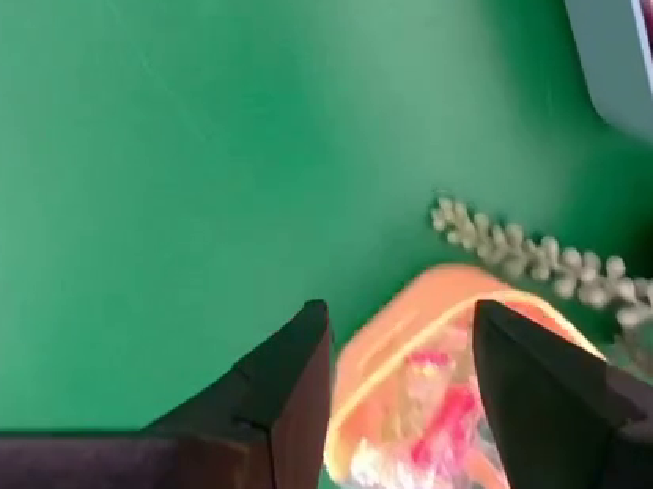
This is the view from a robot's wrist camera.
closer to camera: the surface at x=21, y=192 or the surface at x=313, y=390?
The surface at x=313, y=390.
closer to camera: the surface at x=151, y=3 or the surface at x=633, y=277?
The surface at x=151, y=3.
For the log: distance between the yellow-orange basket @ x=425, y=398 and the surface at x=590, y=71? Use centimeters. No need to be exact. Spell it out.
Fifteen centimetres.
